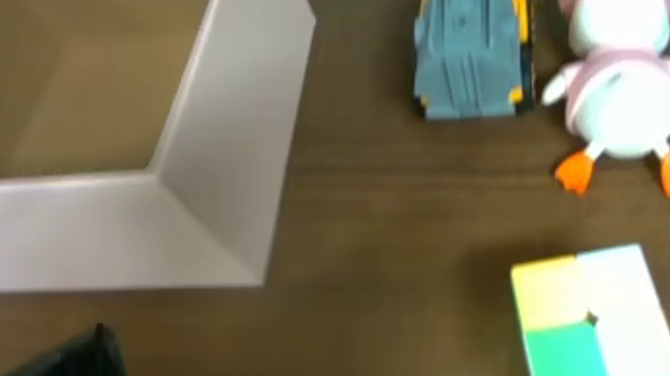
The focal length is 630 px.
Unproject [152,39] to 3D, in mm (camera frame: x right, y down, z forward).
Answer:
(-122, -102, 445)

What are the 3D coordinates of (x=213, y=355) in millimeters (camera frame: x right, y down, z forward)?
(-54, 77, 313)

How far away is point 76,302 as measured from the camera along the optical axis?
13.83 inches

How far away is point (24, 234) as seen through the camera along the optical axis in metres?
0.29

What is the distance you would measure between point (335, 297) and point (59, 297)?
5.87 inches

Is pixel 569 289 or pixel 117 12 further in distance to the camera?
pixel 117 12

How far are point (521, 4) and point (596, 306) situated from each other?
0.17 meters

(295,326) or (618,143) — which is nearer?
(618,143)

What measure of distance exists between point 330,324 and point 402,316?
3.4 centimetres

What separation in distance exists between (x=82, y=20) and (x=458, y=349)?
330mm

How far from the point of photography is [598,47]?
11.74 inches

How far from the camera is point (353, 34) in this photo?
0.40 meters

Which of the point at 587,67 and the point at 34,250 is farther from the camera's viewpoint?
the point at 34,250

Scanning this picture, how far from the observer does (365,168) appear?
34.3 centimetres

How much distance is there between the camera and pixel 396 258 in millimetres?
310

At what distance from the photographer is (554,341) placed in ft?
0.72

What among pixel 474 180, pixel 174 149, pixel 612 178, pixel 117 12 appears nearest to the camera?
pixel 174 149

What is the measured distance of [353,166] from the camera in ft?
1.13

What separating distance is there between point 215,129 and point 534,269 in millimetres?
145

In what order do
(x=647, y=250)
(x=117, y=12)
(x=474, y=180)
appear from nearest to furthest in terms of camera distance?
(x=647, y=250) → (x=474, y=180) → (x=117, y=12)

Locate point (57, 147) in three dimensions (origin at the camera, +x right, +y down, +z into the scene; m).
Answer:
(-0.168, -0.027, 0.416)

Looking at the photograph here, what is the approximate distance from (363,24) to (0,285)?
0.809 feet

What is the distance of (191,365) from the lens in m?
0.31
